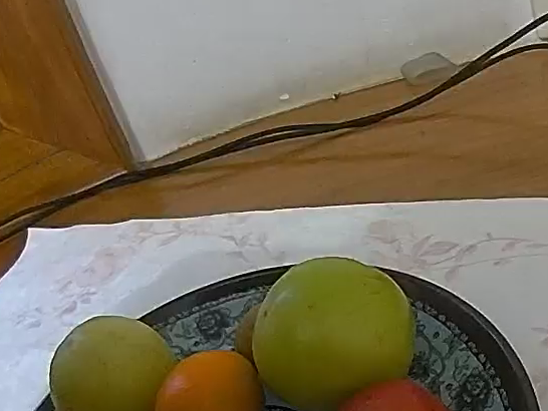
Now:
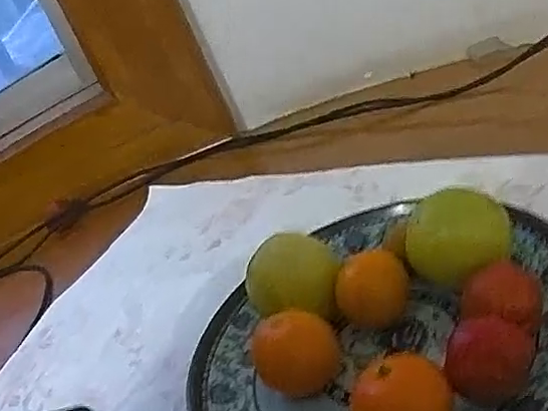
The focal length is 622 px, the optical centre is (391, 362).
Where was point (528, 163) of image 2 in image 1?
[459, 212]
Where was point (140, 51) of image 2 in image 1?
[24, 70]
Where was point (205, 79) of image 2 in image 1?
[96, 103]
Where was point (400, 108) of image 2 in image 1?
[315, 138]
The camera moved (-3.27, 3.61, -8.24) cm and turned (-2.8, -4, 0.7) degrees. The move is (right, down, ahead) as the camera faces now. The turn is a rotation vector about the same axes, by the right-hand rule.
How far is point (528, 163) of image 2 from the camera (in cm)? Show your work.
In image 1: (459, 212)
Lens distortion: too large to triangulate
Estimated depth ≈ 34.5 cm
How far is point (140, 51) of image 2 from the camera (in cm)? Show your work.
In image 1: (24, 70)
Lens distortion: too large to triangulate
Estimated depth ≈ 45.5 cm
